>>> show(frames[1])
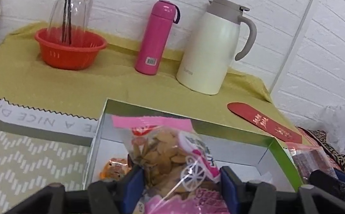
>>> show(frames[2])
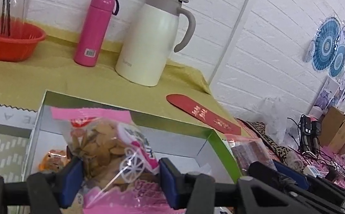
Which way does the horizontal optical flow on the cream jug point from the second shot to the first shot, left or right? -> right
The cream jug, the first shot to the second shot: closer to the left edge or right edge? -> left edge
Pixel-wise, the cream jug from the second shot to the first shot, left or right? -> right
